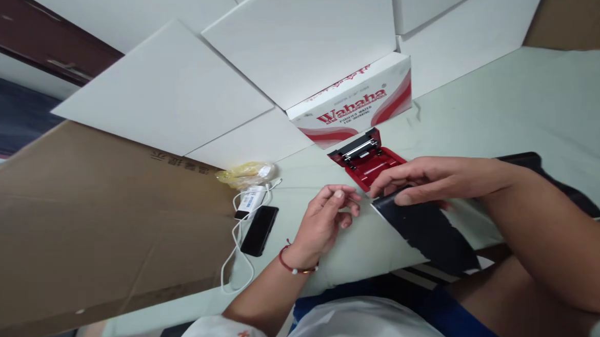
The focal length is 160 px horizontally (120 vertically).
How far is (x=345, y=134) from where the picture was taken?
0.485 m

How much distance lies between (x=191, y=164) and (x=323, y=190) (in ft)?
1.625

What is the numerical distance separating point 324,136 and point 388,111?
0.216 metres

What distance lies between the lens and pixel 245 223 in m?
0.577

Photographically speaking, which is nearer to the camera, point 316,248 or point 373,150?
point 316,248

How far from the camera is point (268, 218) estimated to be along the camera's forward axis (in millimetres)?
525

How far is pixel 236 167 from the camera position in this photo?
2.080 ft

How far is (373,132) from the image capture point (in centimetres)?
30.0

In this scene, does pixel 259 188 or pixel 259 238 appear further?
pixel 259 188

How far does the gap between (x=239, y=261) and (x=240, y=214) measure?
0.169m

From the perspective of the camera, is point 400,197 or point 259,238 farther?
point 259,238

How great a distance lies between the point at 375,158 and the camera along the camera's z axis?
0.372m

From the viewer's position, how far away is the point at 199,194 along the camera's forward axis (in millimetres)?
532

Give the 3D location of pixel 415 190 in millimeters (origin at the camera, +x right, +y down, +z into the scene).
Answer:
(120, 30, 151)

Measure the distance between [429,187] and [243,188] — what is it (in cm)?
56.9

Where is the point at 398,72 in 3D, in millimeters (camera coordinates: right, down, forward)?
(231, -299, 333)

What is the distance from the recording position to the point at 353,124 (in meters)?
0.456

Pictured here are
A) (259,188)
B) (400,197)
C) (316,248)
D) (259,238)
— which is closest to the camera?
(400,197)

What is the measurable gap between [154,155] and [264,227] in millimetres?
394

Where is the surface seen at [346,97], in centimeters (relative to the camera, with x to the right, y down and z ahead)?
(11.5, -23.3, 38.0)

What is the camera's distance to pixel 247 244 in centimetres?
51.6

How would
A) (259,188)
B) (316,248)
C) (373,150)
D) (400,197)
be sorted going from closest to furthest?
1. (400,197)
2. (316,248)
3. (373,150)
4. (259,188)

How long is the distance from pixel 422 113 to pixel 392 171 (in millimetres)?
398
